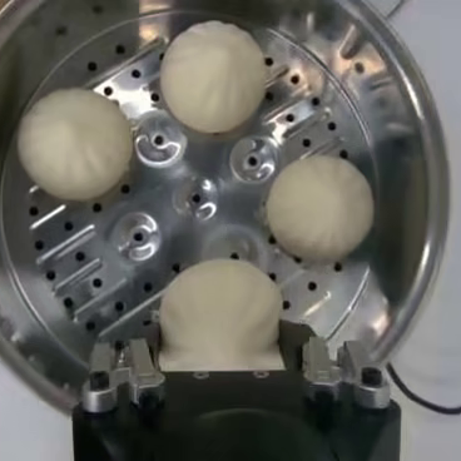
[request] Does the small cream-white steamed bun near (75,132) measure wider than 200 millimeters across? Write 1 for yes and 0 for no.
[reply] 0
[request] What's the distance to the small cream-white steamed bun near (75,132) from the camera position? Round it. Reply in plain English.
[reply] The small cream-white steamed bun near (75,132) appears at a camera distance of 26 centimeters.
